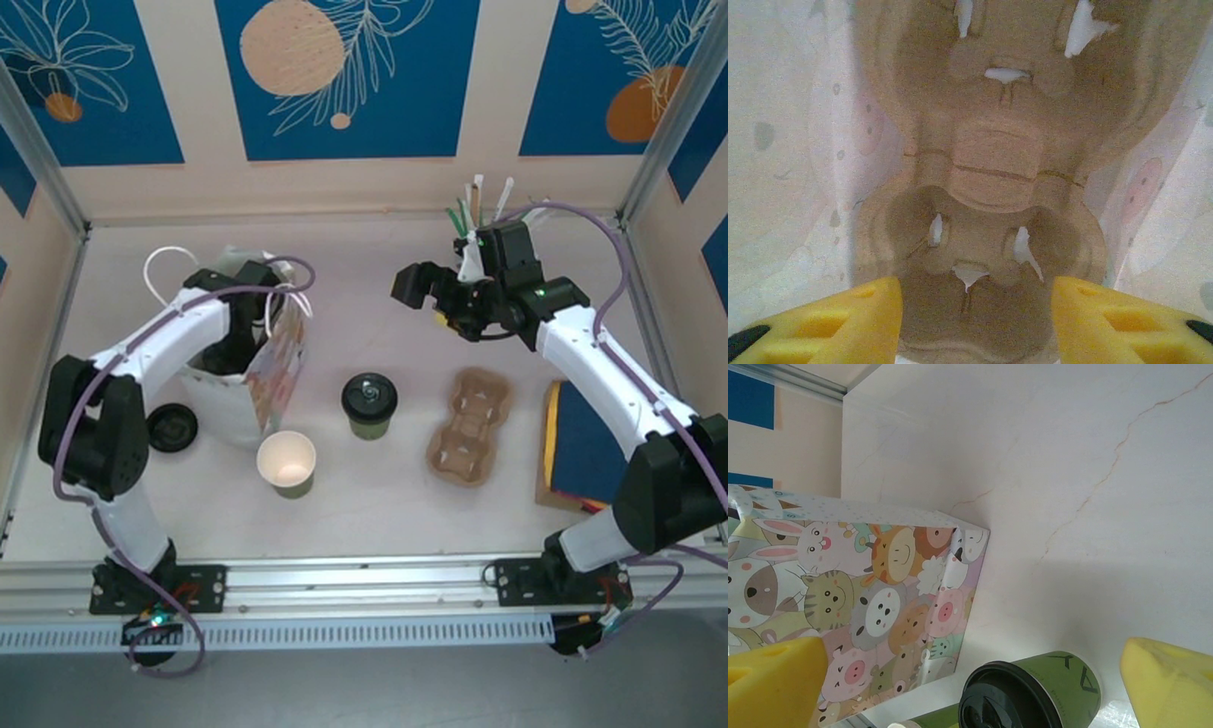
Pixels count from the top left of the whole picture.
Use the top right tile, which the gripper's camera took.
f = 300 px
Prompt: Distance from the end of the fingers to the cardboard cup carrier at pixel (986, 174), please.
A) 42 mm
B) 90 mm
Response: A

